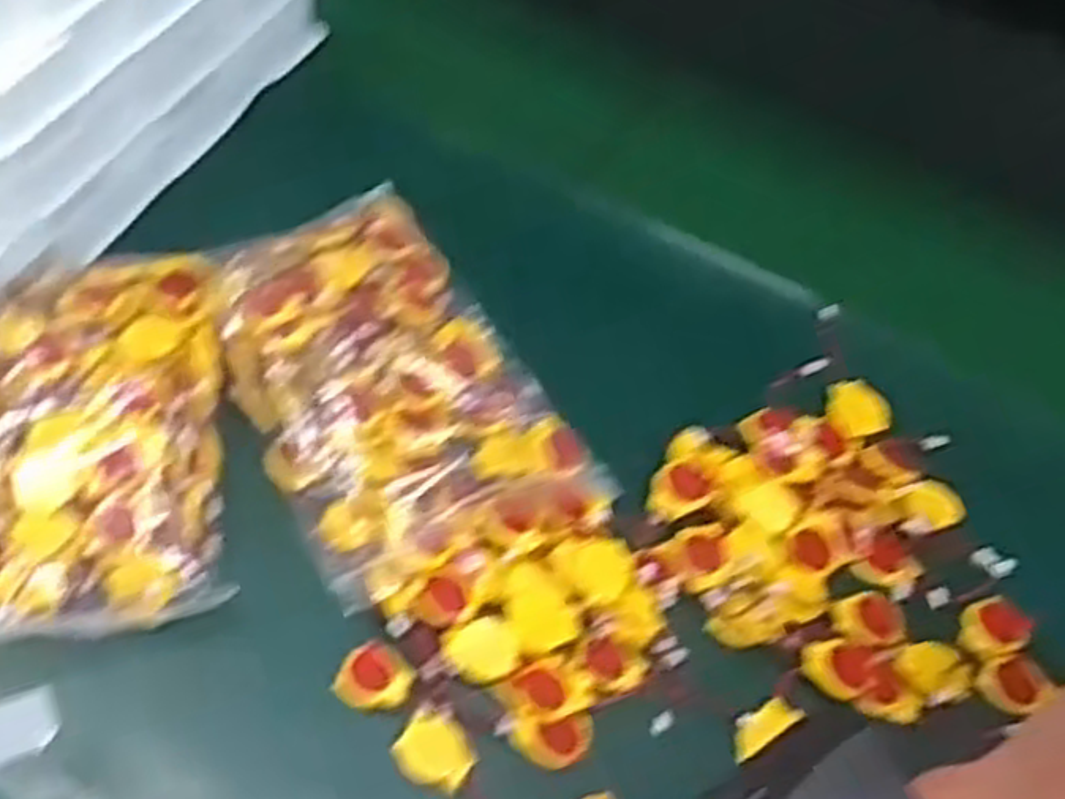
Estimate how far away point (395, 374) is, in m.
0.43
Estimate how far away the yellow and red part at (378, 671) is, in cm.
38.4
